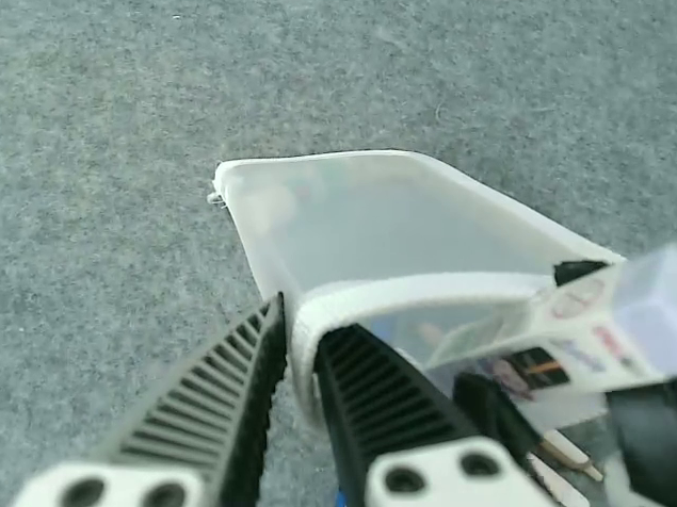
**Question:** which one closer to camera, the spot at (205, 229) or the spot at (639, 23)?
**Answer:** From the camera's viewpoint, the closer of the spot at (205, 229) and the spot at (639, 23) is the spot at (205, 229).

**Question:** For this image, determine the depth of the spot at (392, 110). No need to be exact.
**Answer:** Looking through the camera, the spot at (392, 110) is about 32 cm away.

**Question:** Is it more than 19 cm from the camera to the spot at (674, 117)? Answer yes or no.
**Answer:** yes

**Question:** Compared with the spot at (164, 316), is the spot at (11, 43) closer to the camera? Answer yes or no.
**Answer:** no

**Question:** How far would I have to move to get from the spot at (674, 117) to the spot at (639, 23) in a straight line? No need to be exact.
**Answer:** Measured in 3D, the distance from the spot at (674, 117) to the spot at (639, 23) is 8 cm.

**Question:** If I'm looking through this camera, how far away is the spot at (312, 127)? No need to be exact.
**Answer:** In camera coordinates, the spot at (312, 127) has a depth of 32 cm.

